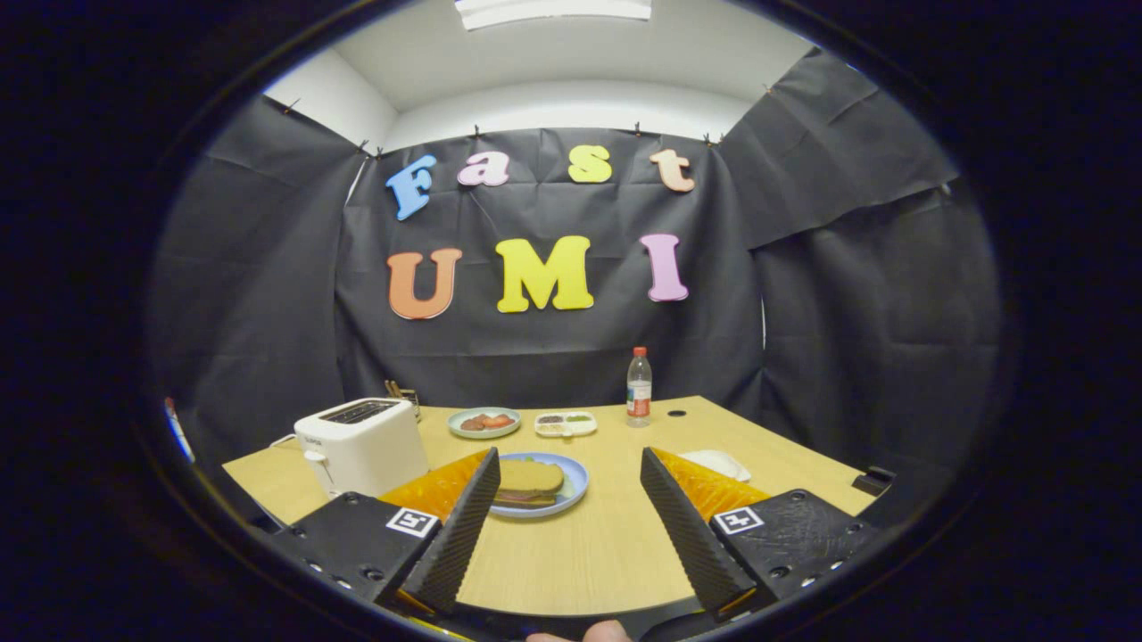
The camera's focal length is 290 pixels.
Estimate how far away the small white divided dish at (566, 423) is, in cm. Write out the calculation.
True span: about 16.2 cm
Edges: (533, 424), (597, 424)
Span in the image = 597 - 533 = 64 px
Distance from the camera = focal length * true span / span in the image = 290 * 16.2 / 64 = 73.4 cm
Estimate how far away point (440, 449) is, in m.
0.53
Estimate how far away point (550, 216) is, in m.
1.05
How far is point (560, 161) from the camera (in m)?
1.05
